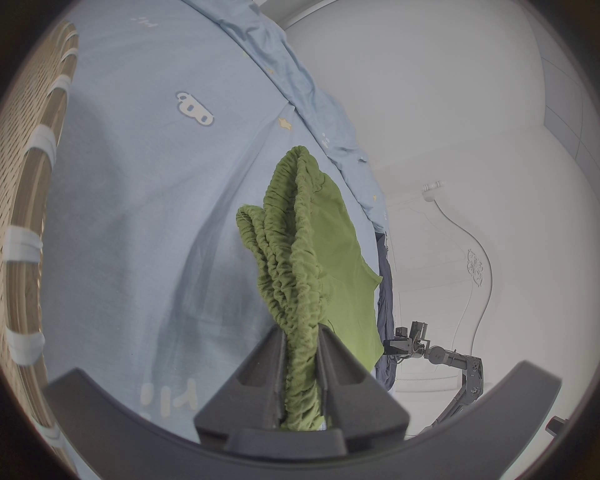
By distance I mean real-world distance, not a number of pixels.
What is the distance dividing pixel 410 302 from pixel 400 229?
1.725ft

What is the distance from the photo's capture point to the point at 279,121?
0.845 ft

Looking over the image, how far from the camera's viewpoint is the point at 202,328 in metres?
0.097

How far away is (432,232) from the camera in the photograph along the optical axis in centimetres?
91.5

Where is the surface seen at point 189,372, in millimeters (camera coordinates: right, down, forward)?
(-76, 91, 78)

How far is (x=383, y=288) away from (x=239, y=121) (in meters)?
0.718

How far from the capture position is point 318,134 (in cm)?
39.0

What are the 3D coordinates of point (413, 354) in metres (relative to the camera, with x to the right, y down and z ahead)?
(0.335, 0.337, 0.352)

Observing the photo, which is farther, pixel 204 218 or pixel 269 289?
pixel 204 218

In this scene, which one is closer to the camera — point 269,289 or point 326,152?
point 269,289

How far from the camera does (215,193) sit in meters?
0.132

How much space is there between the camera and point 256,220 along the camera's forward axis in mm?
97

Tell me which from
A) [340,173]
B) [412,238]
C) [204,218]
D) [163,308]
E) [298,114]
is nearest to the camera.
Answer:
[163,308]

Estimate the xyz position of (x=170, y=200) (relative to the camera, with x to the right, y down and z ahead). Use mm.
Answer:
(-95, -30, 98)

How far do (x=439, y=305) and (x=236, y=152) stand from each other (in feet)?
3.740

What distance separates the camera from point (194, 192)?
11.6 centimetres

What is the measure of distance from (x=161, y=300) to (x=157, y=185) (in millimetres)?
80

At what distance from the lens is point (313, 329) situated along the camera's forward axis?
0.074 metres

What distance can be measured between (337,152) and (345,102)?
1073 millimetres

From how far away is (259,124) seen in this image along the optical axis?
207 mm

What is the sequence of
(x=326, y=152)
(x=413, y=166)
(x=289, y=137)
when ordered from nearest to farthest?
(x=289, y=137) < (x=326, y=152) < (x=413, y=166)

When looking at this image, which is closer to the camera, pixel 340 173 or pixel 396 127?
pixel 340 173

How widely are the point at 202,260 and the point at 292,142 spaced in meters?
0.265
